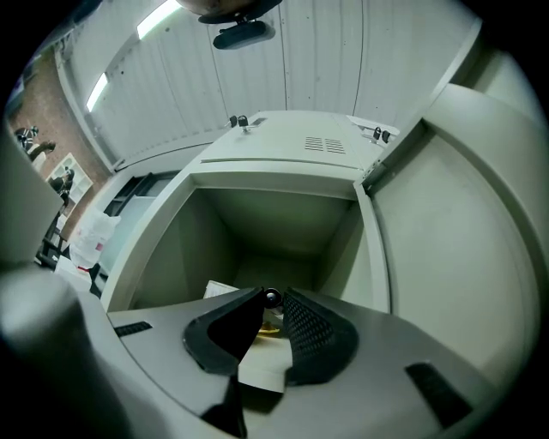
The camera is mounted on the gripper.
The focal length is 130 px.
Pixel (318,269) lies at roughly 40.5 centimetres from the camera.
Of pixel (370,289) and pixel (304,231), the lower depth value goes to pixel (370,289).
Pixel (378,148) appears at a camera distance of 19.3 centimetres.
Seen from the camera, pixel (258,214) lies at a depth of 28.4 centimetres.
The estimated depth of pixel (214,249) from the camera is 32.9 centimetres.
